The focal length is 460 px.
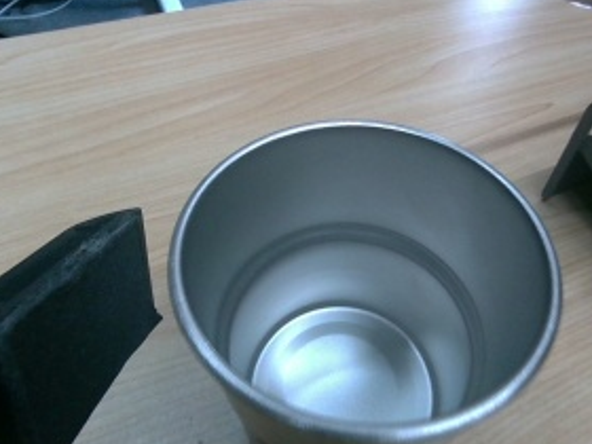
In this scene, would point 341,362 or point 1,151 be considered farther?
point 1,151

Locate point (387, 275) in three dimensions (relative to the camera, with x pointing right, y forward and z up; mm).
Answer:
(30, 148, -17)

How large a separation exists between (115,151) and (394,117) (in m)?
0.149

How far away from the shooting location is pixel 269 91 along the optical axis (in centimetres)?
26.9

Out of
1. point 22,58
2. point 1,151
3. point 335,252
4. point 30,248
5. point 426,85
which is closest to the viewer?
point 335,252

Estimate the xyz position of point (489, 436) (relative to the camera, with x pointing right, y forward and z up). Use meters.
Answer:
(0.064, 0.147, -0.071)

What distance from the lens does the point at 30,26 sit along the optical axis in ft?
4.938

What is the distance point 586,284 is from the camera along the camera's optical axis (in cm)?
18.1

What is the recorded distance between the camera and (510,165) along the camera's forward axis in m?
0.227

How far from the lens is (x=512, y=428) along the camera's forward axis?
0.148 meters

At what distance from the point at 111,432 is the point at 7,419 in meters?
0.106

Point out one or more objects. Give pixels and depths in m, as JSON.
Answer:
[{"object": "cup", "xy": [364, 297], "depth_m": 0.157}]

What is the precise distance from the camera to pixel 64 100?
267 mm

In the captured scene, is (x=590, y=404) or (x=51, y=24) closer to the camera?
(x=590, y=404)

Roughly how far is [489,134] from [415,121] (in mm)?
41

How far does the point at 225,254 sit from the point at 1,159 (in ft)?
0.576

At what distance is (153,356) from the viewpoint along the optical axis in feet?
0.555

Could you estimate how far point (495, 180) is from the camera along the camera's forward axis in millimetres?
105
